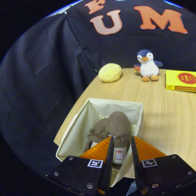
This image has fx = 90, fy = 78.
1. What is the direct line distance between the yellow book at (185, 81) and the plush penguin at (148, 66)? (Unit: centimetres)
26.2
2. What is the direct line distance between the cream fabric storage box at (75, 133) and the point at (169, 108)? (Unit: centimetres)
41.6
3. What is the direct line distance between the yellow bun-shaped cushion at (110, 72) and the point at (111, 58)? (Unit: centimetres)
45.3
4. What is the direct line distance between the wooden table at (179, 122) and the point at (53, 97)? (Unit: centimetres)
99.8
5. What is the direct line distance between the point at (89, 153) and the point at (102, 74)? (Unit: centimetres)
57.7
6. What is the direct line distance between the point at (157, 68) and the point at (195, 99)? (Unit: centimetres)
33.3
